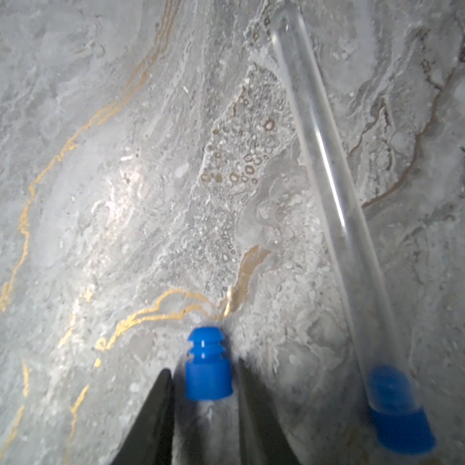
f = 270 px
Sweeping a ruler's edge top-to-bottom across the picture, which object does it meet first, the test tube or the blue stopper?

the test tube

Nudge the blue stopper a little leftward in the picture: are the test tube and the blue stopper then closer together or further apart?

further apart

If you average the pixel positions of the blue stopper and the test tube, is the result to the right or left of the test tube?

left

